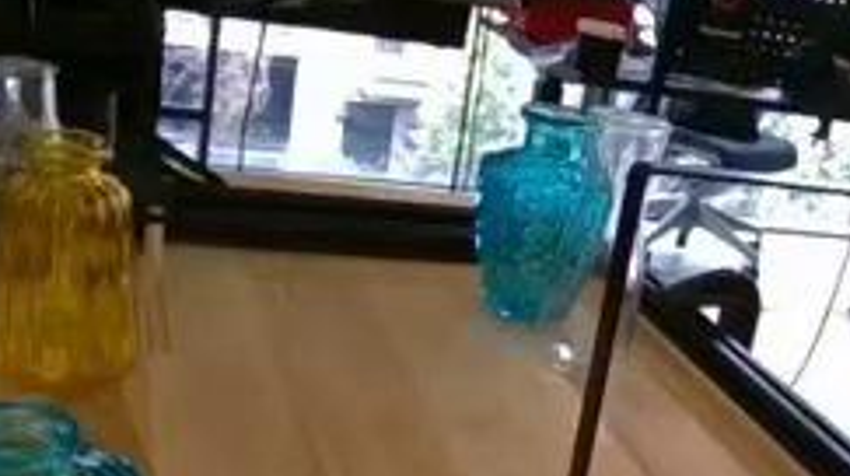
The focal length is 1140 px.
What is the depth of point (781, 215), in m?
4.065
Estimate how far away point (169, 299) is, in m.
0.633
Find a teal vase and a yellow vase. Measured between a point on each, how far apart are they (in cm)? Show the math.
Teal vase: pixel (543, 187), depth ≈ 66.5 cm
Yellow vase: pixel (61, 299), depth ≈ 49.6 cm
Difference in the image plane ≈ 22.4 cm
Depth difference = 66.5 - 49.6 = 16.9 cm
Total distance = √(difference in the image plane² + depth difference²) = √(22.4² + 16.9²) = 28.1 cm
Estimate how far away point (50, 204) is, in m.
0.483
